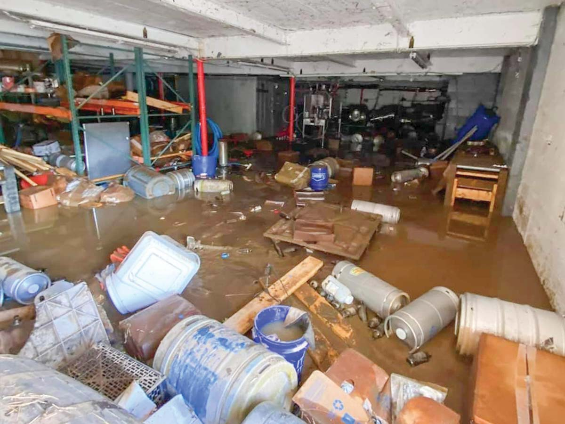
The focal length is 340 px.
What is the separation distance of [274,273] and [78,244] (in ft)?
6.78

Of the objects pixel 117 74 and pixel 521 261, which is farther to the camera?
pixel 117 74

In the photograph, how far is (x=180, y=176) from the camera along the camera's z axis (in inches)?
218

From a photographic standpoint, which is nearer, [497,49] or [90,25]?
[90,25]

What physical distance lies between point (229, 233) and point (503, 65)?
6.06 metres

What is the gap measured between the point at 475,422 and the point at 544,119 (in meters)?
3.54

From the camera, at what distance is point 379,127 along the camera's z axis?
11852 mm

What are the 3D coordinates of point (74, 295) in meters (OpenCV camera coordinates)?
(-1.16, 0.46, 1.89)

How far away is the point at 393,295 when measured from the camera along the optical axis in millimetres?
2404

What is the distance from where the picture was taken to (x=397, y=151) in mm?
9516

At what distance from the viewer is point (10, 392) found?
0.99 meters

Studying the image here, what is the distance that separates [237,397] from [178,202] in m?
3.88

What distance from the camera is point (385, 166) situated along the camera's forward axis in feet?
25.2

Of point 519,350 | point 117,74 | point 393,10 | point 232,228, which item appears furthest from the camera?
point 117,74

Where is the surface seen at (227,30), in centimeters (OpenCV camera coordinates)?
(-78, -259, 484)

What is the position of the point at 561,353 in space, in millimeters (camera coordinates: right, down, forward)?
(1526, 772, 1854)

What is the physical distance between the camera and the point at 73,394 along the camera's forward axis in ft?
3.42

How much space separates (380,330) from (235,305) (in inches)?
41.6

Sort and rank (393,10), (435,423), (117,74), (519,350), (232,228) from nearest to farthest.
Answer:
(435,423) < (519,350) < (393,10) < (232,228) < (117,74)

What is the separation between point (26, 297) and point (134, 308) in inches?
32.9

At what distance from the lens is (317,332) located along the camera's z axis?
2270mm

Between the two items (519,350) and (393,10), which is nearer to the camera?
(519,350)

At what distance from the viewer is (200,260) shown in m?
3.22
